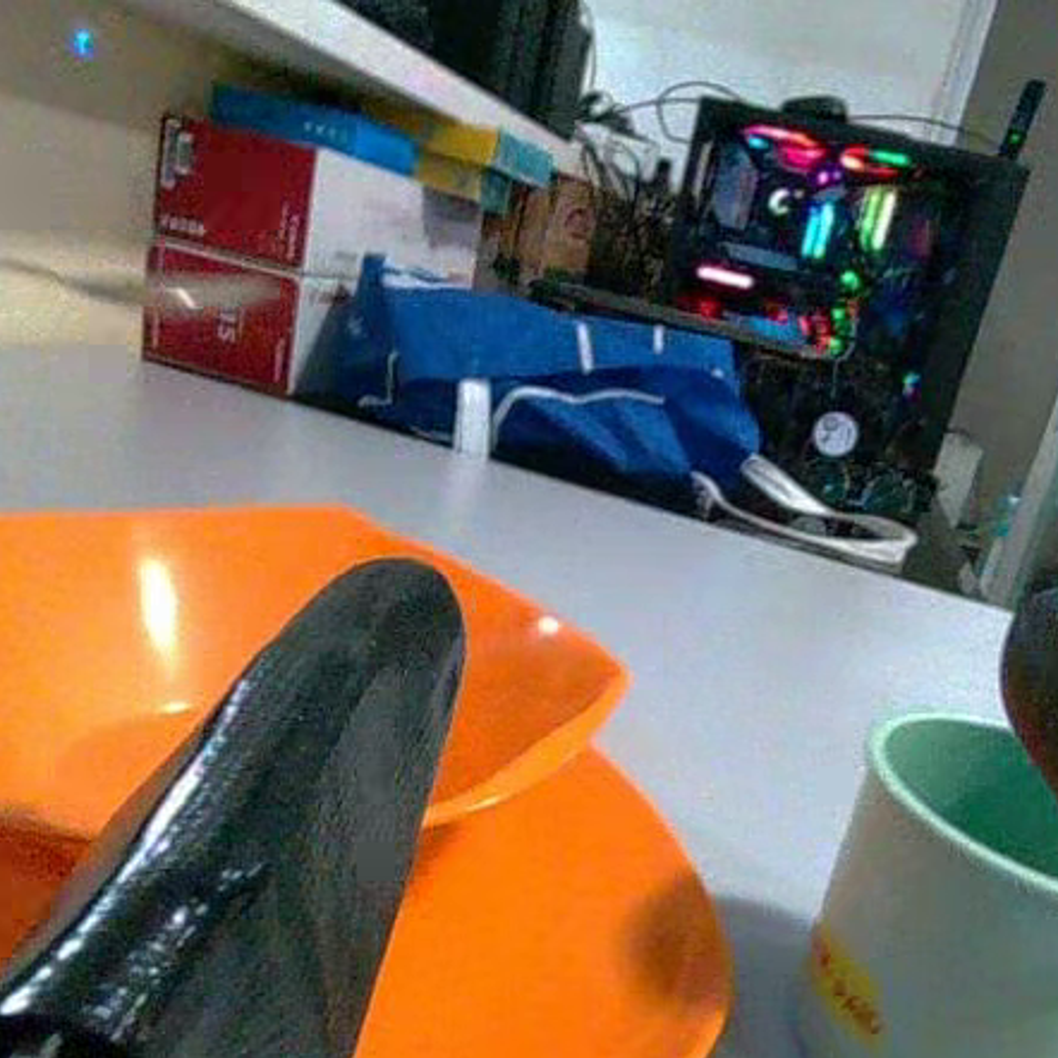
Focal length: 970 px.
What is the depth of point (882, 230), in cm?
117.2
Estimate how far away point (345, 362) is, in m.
0.840
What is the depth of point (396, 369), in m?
0.795
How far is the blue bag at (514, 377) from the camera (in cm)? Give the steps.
Actual size: about 37.0 cm
Opposite edges: (340, 334), (758, 438)
Size in the image = sqrt((758 - 340)^2 + (438 - 334)^2) = 431 px
Depth = focal length * actual size / size in the image = 970 * 37.0 / 431 = 83.3 cm
